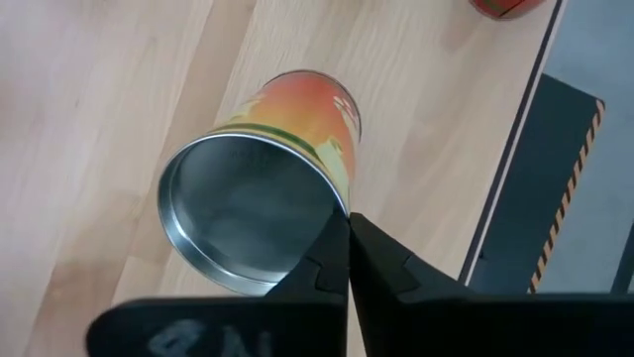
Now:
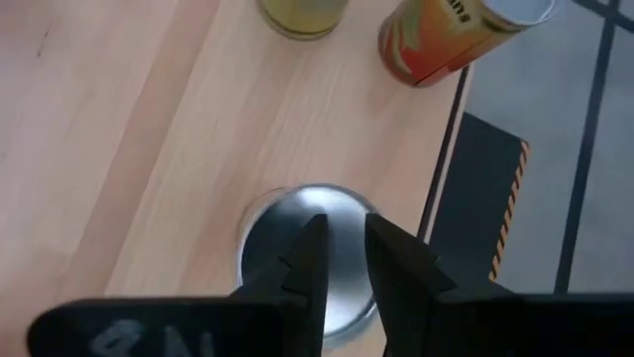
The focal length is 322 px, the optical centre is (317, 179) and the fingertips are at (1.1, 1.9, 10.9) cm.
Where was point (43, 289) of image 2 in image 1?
[120, 228]
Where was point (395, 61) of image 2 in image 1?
out of view
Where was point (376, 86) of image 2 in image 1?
[455, 18]
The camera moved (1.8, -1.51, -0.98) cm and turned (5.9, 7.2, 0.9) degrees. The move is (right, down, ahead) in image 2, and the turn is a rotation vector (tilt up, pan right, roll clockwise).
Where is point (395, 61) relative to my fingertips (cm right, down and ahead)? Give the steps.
In image 1: out of view, so can't triangulate
Depth by eye ≈ 23.4 cm
Right of the camera = (x - centre x) · depth / focal length = (395 - 317) · 23.4 / 322 = 5.7 cm
Down from the camera = (y - centre y) · depth / focal length = (61 - 179) · 23.4 / 322 = -8.6 cm
From the fingertips = (right, down, depth) - fingertips = (5.7, -8.6, 23.4) - (1.1, 1.9, 10.9) = (4.6, -10.5, 12.5) cm
Between the fingers? no
